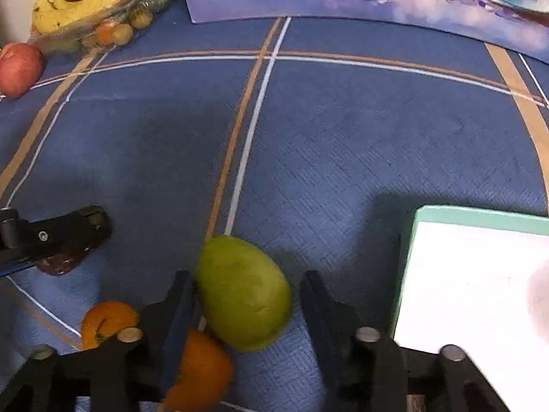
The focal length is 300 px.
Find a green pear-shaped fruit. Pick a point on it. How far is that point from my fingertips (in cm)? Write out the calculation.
Where the fingertips would meet: pixel (247, 283), depth ≈ 12.9 cm
Green pear-shaped fruit: pixel (245, 292), depth ≈ 10.8 cm
Ahead = object depth - fingertip depth = 10.8 - 12.9 = -2.1 cm
Right of the fingertips ≈ -0.1 cm
Down from the fingertips ≈ -0.2 cm
Straight-line distance = √(ahead² + right² + down²) = √((-2.1)² + (-0.1)² + (-0.2)²) = 2.1 cm
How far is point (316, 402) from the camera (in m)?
0.108
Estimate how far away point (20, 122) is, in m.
0.268
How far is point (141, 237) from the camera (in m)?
0.163
